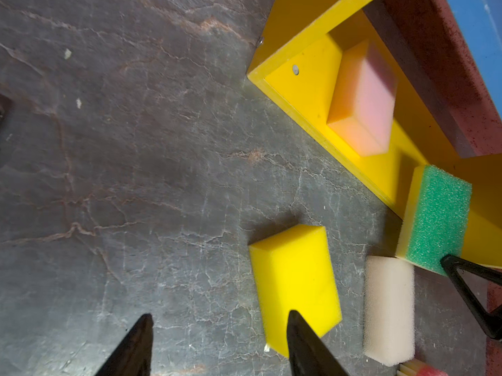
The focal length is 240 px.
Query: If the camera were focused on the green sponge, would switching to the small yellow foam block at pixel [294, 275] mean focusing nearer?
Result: yes
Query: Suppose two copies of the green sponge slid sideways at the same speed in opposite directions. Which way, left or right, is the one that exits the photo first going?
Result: right
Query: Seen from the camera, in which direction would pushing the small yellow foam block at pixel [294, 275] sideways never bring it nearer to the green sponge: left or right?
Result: left
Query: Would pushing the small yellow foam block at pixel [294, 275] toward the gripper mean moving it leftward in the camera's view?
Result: yes
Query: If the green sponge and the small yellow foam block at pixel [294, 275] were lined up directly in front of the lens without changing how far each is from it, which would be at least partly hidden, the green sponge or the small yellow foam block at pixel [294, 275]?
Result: the green sponge
